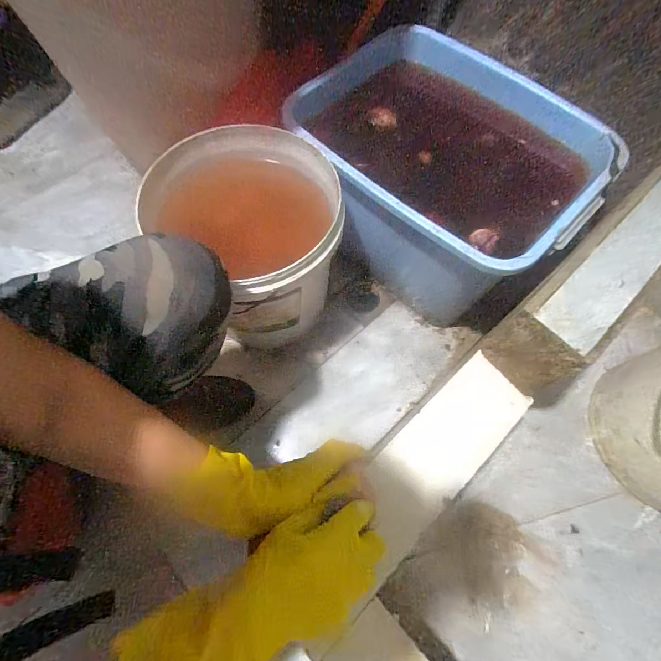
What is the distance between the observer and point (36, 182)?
39.12 inches

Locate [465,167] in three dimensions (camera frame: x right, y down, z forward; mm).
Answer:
(291, -352, 791)

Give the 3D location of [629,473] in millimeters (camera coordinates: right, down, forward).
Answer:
(481, 229, 590)

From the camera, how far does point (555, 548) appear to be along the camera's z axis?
0.579m

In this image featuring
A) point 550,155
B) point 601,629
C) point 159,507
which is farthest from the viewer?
point 550,155

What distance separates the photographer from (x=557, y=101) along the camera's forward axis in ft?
2.089

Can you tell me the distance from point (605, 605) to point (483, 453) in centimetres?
33.4

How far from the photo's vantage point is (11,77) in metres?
0.915

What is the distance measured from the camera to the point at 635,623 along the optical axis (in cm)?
54.9

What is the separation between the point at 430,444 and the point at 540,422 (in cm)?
29.8

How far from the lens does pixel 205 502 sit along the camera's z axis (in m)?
0.376

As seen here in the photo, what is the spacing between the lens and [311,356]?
0.788 meters

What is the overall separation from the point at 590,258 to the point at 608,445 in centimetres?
34.8

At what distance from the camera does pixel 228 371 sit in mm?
759

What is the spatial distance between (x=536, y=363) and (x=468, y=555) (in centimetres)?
31.9

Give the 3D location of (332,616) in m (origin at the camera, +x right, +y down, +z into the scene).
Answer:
(0.002, 0.259, 0.332)

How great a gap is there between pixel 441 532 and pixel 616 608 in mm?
279

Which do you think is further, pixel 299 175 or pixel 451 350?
pixel 451 350

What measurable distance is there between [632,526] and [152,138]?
1285mm

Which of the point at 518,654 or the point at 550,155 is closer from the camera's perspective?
the point at 518,654

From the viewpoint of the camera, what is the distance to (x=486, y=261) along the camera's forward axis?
0.514 metres

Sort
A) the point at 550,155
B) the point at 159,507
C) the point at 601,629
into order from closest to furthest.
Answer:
the point at 159,507 < the point at 601,629 < the point at 550,155

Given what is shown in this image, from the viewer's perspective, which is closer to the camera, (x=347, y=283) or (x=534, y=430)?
(x=534, y=430)
